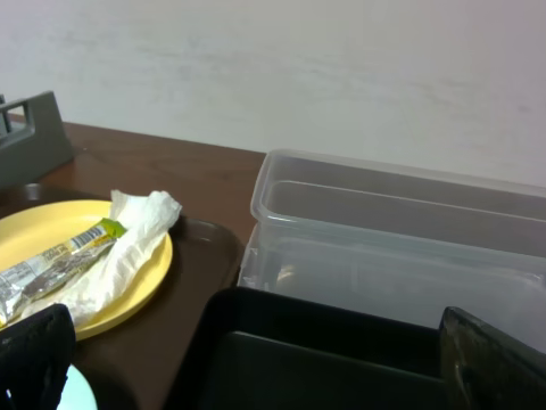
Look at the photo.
range to the yellow plate seen at column 38, row 228 (m): 0.375
side shift to align with the yellow plate seen at column 38, row 228 (m; positive means right): -0.219
